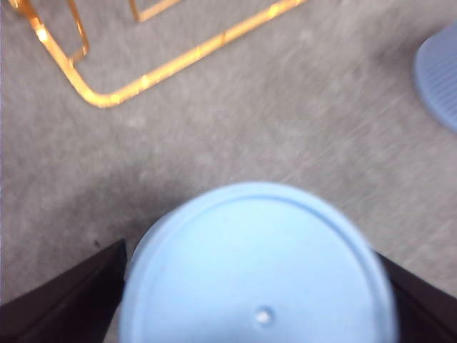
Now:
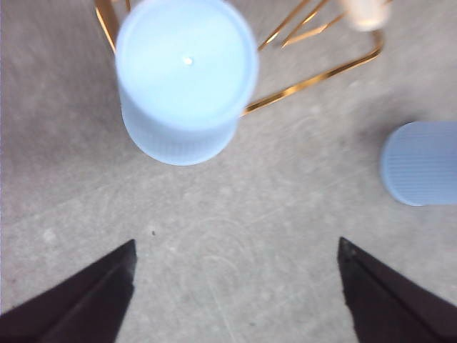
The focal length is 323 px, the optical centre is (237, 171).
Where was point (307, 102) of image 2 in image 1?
[292, 28]
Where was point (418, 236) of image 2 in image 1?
out of view
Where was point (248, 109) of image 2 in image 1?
[212, 45]
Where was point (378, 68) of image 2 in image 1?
out of view
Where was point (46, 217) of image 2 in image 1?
out of view
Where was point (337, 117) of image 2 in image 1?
[338, 40]
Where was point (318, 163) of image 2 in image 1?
[333, 102]
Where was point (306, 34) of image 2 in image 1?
out of view
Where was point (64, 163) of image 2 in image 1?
out of view
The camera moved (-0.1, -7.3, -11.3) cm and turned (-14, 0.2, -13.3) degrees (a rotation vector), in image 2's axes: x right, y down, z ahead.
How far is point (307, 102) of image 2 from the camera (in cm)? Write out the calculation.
Match in image 1: (292, 28)
Lens distortion: small
Corrected for the turn = (292, 28) rotated by (14, -0.2, 13.3) degrees = (345, -59)
Shift in y = -59 - 102 = -161 px
Pixels from centre = -59 - 171 = -230 px
Depth = (focal length * move down - pixels from centre * move ahead) / shift = (323 * (-7.3) - (-230) * (-11.3)) / (-161) = (-2357.9 - 2599) / (-161) = -4956.9 / (-161) = 30.8 cm
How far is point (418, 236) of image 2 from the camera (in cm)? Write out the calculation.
Match in image 1: out of view, so can't triangulate
Depth by eye: about 33.4 cm
